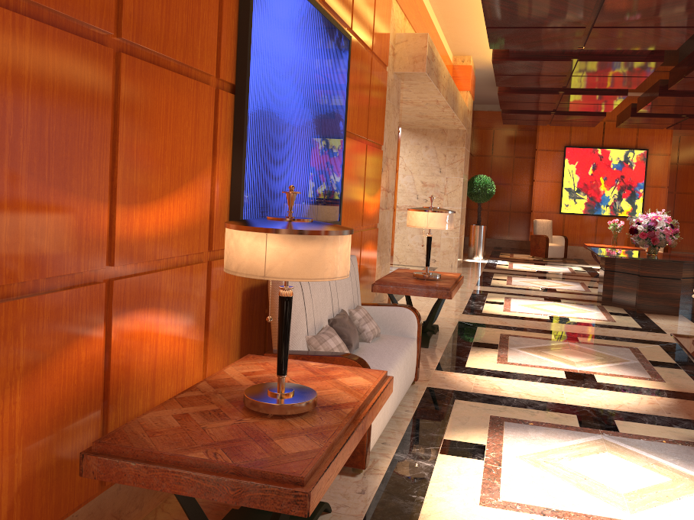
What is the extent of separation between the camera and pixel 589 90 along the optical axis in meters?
11.5

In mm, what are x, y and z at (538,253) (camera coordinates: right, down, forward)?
(4720, -173, 16704)

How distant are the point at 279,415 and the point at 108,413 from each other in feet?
2.04

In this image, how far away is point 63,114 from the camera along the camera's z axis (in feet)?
6.76

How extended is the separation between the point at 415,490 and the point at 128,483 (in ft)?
5.39

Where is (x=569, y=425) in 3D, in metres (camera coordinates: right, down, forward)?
(1.41, 1.05, 4.34)

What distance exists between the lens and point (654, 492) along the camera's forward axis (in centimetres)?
340

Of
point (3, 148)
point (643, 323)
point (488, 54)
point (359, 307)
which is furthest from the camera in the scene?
point (488, 54)

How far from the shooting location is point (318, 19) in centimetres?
428

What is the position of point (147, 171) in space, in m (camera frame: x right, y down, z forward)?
(-0.76, -0.34, 2.56)

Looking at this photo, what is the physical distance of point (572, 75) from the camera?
9816 mm

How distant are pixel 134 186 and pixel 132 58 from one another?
18.1 inches

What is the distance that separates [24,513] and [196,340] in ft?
3.72

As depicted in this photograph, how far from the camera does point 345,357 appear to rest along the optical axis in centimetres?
334

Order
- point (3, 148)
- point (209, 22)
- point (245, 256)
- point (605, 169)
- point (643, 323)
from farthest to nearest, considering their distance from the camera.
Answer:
point (605, 169) > point (643, 323) > point (209, 22) > point (245, 256) > point (3, 148)

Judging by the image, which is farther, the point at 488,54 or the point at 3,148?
the point at 488,54

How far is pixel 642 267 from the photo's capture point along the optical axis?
355 inches

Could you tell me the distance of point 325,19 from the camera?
4426 millimetres

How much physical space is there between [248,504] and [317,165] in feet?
9.59

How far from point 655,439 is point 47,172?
3.76 meters

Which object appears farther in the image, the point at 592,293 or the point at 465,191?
the point at 465,191

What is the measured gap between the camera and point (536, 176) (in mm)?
17492

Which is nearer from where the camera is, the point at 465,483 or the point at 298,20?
the point at 465,483
